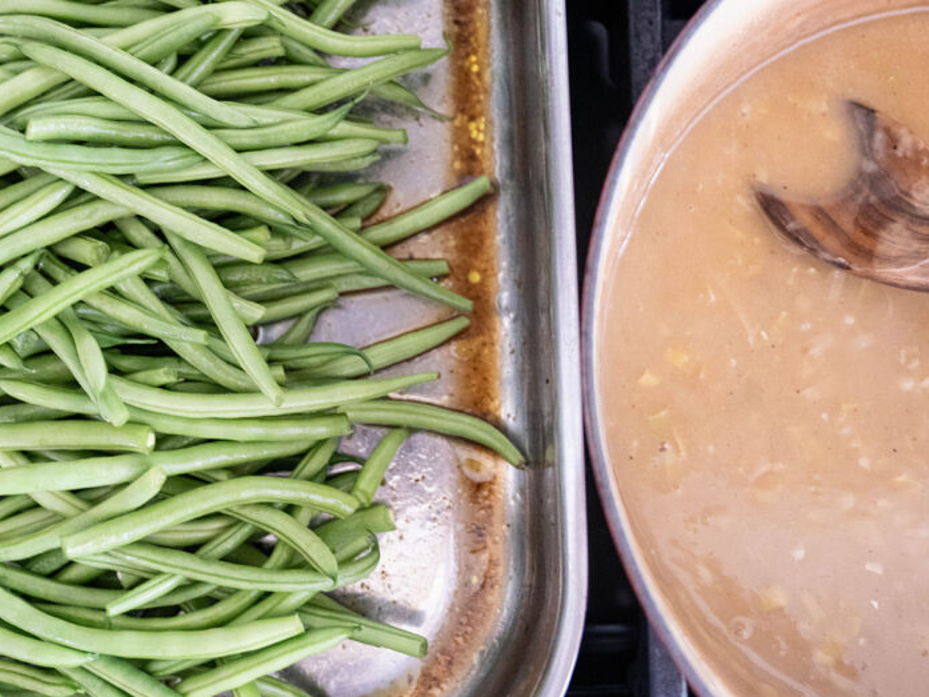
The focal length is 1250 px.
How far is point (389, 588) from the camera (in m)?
0.403
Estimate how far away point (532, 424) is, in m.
0.410
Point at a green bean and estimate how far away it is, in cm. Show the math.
Location: (244, 171)
Edges: (27, 44), (469, 305)
Apparent size = sqrt((469 - 27)^2 + (305 - 44)^2) = 513 px
Physical size: about 14.8 cm
Depth = focal length * physical size / apparent size = 1250 * 14.8 / 513 = 36.1 cm
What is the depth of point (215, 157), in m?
0.358
